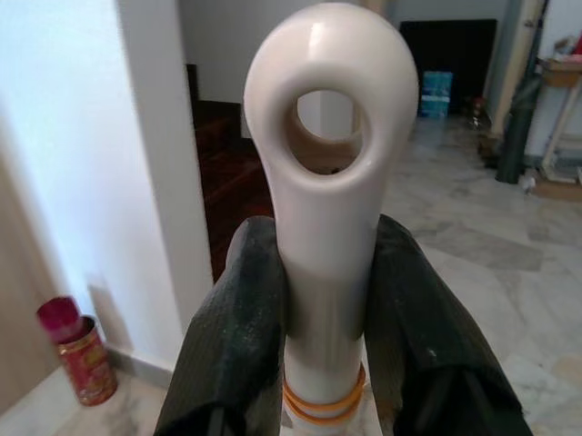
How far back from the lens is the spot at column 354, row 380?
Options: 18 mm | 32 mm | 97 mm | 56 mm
97 mm
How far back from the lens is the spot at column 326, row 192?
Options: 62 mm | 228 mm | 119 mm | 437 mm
62 mm
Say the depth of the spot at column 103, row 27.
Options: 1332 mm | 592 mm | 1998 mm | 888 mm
592 mm
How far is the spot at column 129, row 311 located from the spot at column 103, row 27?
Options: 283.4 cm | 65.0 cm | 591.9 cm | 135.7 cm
65.0 cm
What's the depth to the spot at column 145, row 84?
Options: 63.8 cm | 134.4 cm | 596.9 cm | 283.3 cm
63.8 cm
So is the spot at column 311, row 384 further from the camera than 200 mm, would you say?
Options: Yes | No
No
